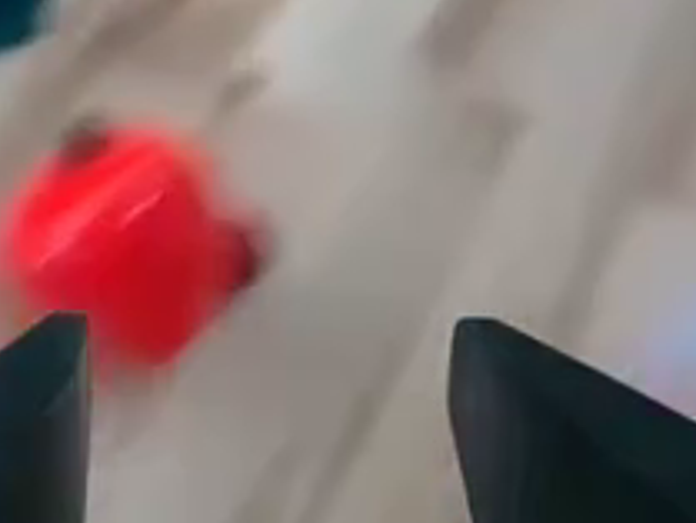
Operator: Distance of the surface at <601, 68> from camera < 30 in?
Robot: Yes
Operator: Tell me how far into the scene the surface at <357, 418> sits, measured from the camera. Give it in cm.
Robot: 31.0 cm
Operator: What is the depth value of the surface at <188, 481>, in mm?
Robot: 285 mm
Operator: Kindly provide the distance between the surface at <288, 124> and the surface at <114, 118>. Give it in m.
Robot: 0.055 m
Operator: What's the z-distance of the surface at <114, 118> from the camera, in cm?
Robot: 31.8 cm
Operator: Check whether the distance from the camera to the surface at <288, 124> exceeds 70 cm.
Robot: No
